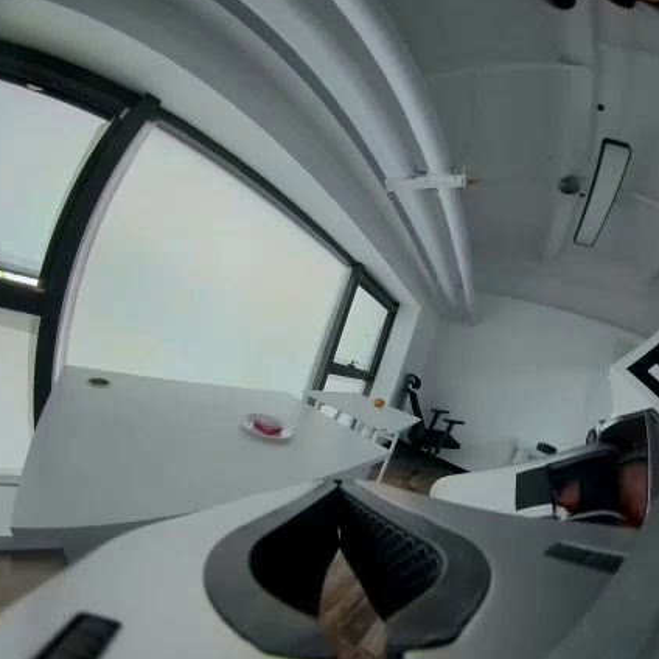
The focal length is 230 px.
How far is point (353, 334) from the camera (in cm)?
200.5
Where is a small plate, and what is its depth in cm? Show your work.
Position in the image: (249, 420)
Endpoints: (241, 420), (291, 434)
Size in pixels = sqrt((291 - 241)^2 + (434 - 420)^2) = 52 px
Actual size: about 13.9 cm
Distance = focal length * actual size / size in pixels = 230 * 13.9 / 52 = 61.5 cm
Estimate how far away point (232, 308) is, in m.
1.130
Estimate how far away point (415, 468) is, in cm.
244.7
